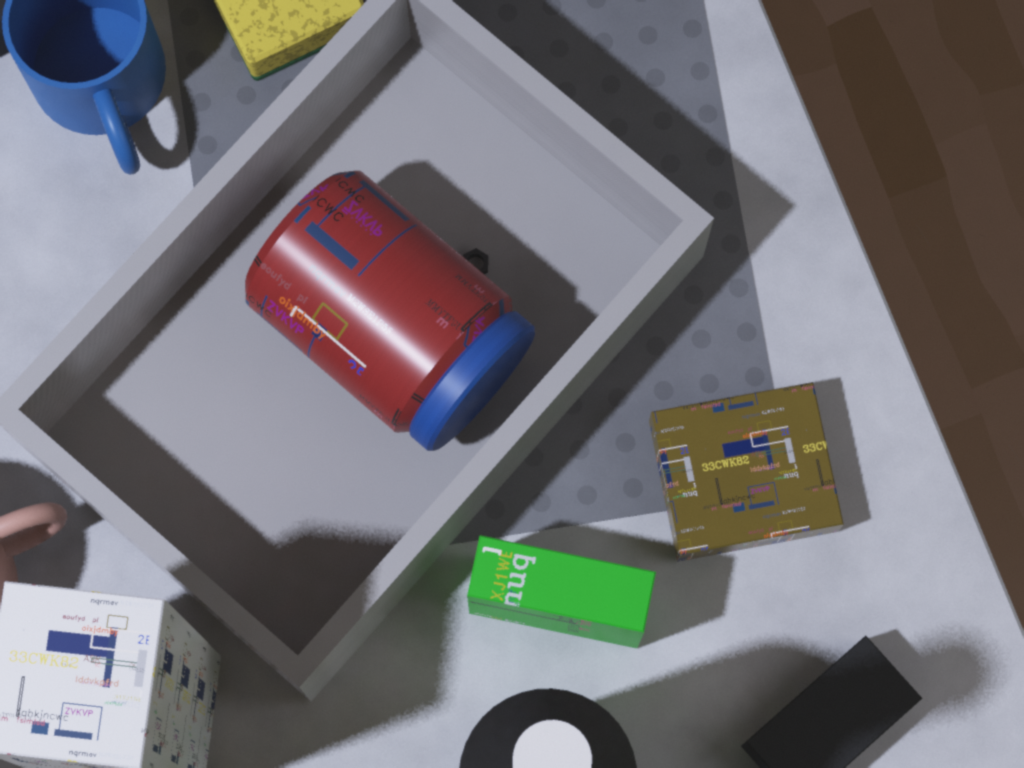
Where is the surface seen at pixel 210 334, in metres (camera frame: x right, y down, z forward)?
(-0.153, -0.025, 1.372)

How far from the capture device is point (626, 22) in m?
1.41

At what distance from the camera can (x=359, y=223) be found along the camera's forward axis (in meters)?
1.30

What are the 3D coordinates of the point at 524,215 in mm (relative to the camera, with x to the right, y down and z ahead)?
(6, -86, 1385)

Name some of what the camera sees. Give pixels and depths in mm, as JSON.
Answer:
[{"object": "box", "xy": [560, 592], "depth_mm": 1277}]

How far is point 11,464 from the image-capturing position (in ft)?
4.47

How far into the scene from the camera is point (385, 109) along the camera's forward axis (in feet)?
4.58

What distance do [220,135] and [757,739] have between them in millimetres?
412

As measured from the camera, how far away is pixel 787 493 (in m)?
1.33

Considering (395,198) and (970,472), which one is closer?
(395,198)

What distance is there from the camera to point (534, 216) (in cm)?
138.5

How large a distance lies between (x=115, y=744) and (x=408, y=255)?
303 mm

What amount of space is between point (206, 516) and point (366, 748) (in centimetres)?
14.1

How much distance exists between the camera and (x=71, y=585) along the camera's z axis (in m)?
1.35

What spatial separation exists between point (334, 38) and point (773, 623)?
1.185ft

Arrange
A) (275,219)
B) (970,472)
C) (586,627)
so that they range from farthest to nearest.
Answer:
(970,472) > (275,219) > (586,627)

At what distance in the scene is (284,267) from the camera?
51.04 inches

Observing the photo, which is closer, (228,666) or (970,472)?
(228,666)
